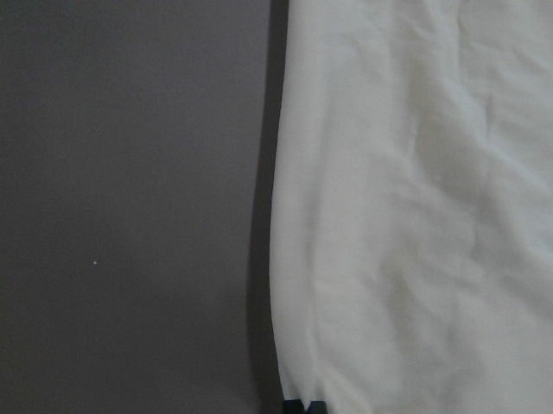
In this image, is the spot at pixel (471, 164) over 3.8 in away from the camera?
yep
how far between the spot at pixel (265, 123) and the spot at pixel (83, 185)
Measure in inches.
2.9 in
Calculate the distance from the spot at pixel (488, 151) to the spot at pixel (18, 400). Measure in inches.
8.1 in
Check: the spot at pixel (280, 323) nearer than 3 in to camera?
nope
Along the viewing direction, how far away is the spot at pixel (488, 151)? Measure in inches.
6.7 in
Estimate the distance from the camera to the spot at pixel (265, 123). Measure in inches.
6.4 in
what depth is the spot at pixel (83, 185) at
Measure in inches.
5.8 in
